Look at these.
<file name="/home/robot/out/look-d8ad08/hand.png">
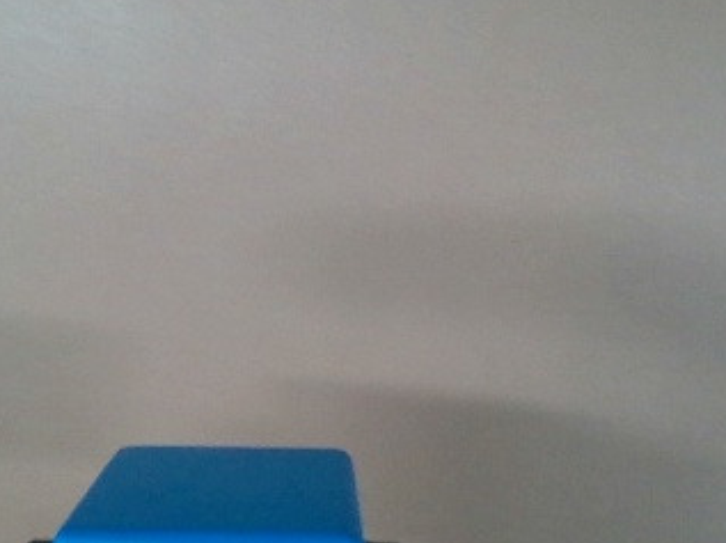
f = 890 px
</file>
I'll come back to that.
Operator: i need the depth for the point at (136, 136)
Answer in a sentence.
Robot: The camera sees the point at (136, 136) at a depth of 29.7cm.
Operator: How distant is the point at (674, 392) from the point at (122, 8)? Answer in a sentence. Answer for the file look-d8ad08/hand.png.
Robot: The distance of the point at (122, 8) from the point at (674, 392) is about 22.8cm.
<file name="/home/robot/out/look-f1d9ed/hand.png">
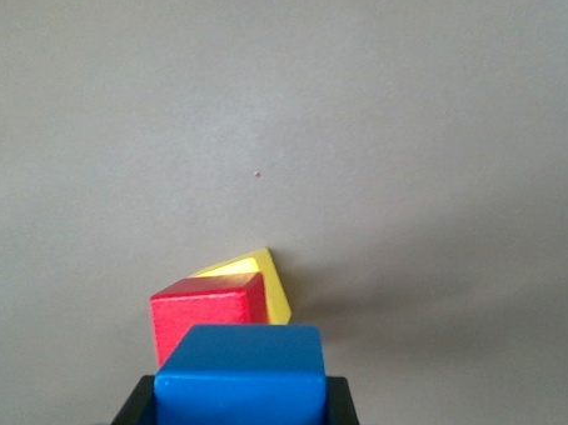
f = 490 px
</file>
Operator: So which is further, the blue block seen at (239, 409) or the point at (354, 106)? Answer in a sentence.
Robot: Of the blue block seen at (239, 409) and the point at (354, 106), the more remote from the camera is the point at (354, 106).
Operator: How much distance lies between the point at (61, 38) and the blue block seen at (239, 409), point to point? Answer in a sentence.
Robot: The estimated distance from the blue block seen at (239, 409) to the point at (61, 38) is 29.9cm.
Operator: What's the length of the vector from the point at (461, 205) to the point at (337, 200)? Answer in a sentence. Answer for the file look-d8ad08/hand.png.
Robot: From the point at (461, 205) to the point at (337, 200) it is 4.1cm.
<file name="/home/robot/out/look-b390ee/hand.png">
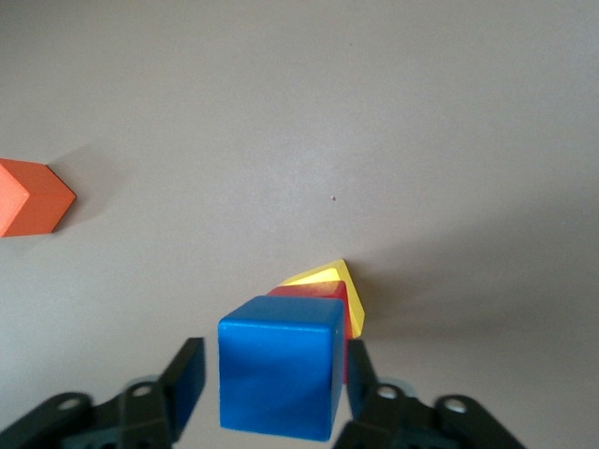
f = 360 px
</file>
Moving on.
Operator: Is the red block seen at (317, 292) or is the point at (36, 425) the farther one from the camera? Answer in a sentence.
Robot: As for the red block seen at (317, 292) and the point at (36, 425), the farther away is the red block seen at (317, 292).
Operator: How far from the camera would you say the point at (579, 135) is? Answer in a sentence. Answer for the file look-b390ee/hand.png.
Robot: Seen from the camera, the point at (579, 135) lies at a depth of 25.0cm.
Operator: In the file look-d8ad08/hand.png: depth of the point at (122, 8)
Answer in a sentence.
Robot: Seen from the camera, the point at (122, 8) lies at a depth of 29.0cm.
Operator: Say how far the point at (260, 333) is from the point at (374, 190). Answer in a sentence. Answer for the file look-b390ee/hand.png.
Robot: Taking depth into account, the point at (260, 333) and the point at (374, 190) are 16.7cm apart.
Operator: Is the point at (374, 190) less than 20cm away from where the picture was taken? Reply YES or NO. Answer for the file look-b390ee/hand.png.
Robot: NO.
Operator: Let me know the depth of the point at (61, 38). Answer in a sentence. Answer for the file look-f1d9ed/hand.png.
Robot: Along the camera's viewing axis, the point at (61, 38) is 33.3cm out.
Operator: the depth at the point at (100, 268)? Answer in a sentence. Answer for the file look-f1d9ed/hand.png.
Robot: Relative to the camera, the point at (100, 268) sits at a depth of 33.8cm.
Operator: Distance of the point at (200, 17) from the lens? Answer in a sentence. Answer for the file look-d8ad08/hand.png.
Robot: Relative to the camera, the point at (200, 17) sits at a depth of 29.0cm.
